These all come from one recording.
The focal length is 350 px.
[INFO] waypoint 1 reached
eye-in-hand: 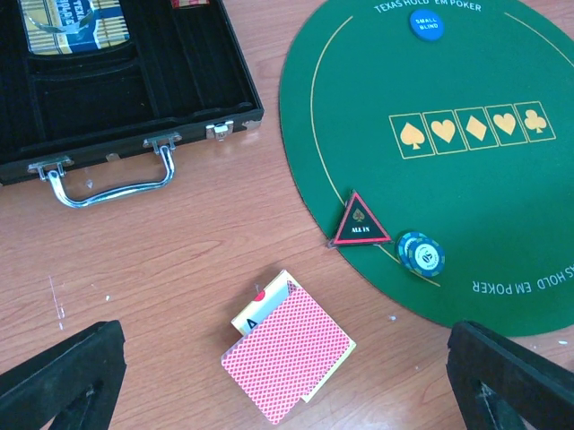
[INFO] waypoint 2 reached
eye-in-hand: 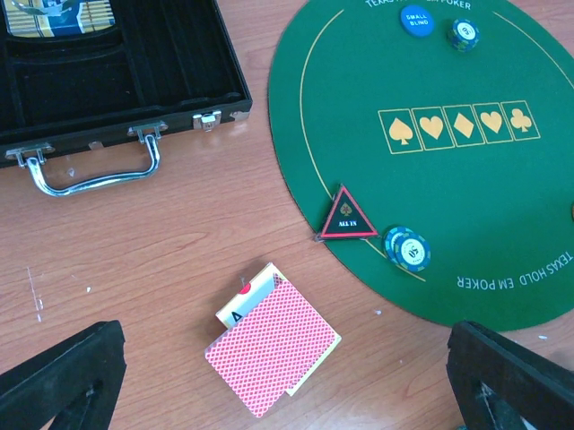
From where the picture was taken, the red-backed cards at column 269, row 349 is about 28.0cm away.
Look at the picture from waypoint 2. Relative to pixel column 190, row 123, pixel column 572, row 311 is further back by 5.7cm.
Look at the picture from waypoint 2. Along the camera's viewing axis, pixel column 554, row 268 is 39.9cm out.
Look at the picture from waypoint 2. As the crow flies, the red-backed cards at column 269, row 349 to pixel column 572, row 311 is 35.5cm.
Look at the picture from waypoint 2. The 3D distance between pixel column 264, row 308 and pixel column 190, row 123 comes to 18.6cm.
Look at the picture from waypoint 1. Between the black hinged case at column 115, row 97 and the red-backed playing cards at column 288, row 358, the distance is 28.8cm.
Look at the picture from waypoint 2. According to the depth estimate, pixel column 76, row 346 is 7.6cm from the camera.
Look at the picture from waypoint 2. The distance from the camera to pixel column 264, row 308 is 28.7cm.
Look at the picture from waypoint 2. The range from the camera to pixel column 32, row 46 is 31.9cm.
